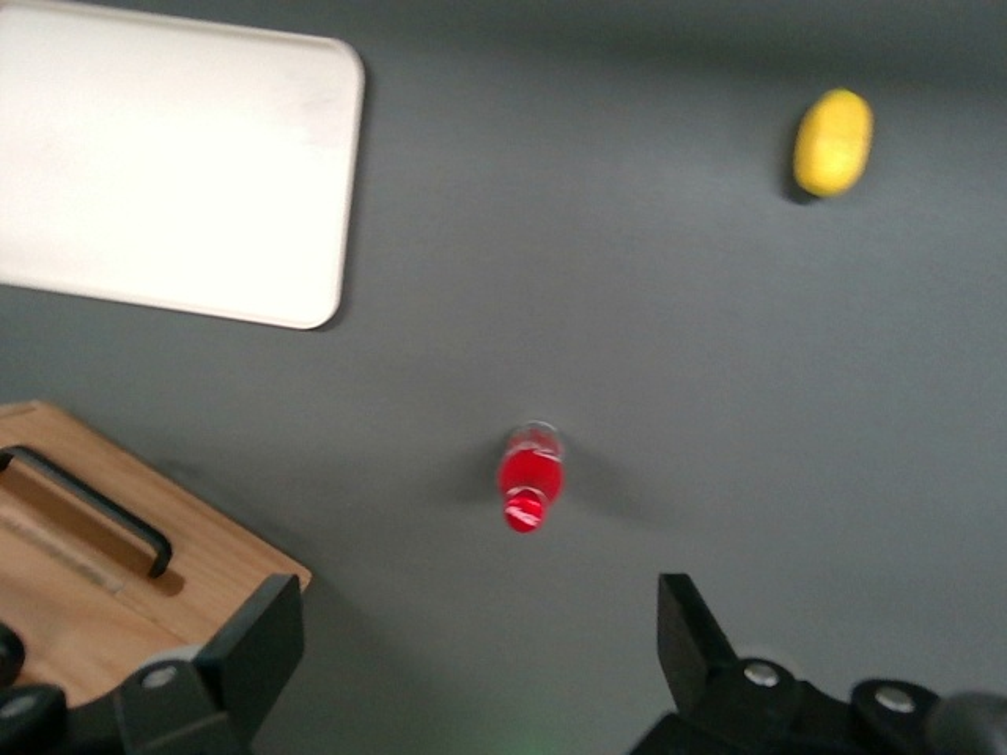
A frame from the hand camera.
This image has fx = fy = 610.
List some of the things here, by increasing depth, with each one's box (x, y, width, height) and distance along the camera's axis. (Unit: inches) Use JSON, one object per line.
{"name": "wooden box", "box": [0, 403, 310, 302], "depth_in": 17.8}
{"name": "red bottle", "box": [497, 422, 66, 111], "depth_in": 18.6}
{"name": "yellow oval object", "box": [793, 90, 80, 107], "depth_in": 19.9}
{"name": "white tray", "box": [0, 0, 363, 329], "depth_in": 23.3}

